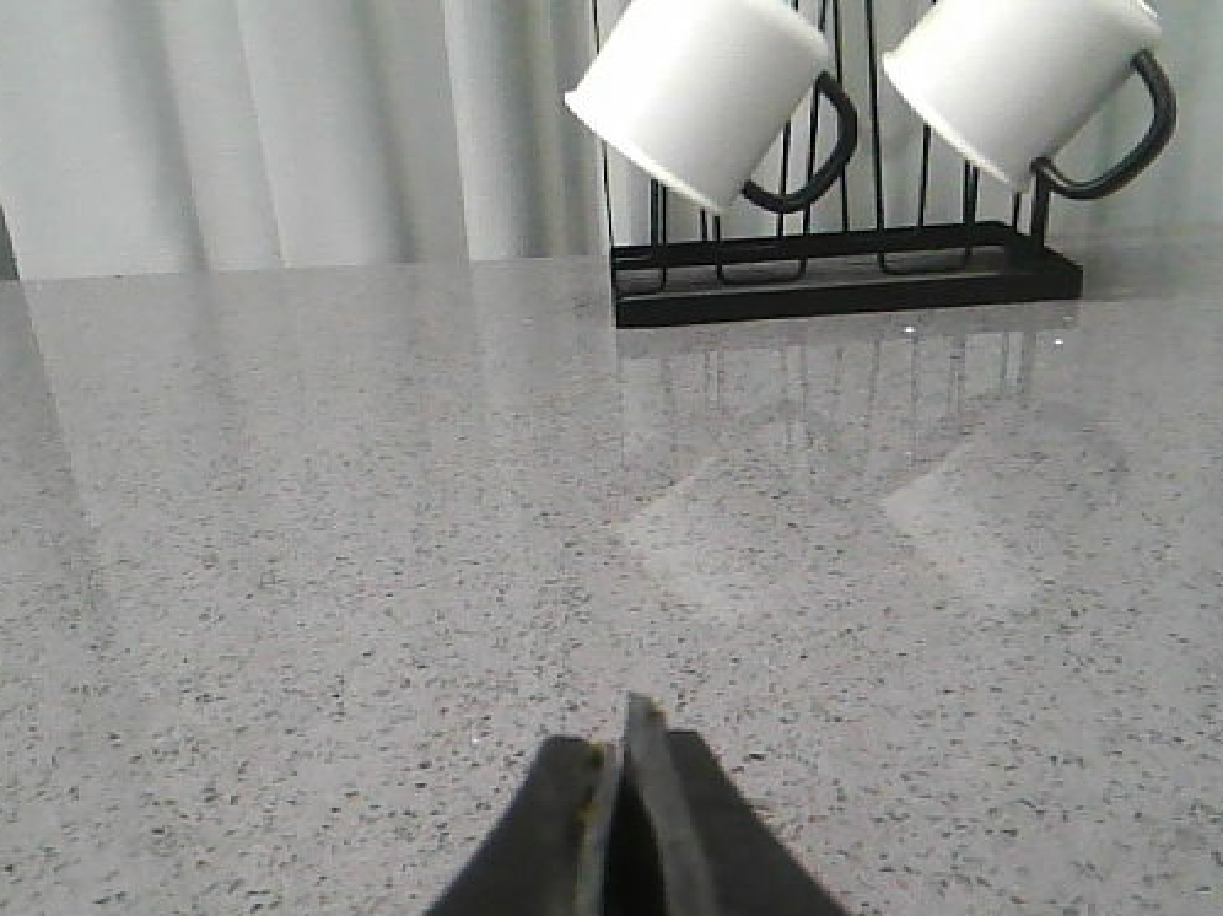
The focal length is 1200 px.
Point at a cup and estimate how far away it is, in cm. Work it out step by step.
Location: (1008, 74)
Edge pixels: (907, 99), (1175, 99)
Size in pixels = 1175 - 907 = 268 px
True size ≈ 11.2 cm
Depth = focal length * true size / size in pixels = 1200 * 11.2 / 268 = 50.1 cm
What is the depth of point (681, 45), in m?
0.505
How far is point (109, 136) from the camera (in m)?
0.737
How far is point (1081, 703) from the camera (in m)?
0.271
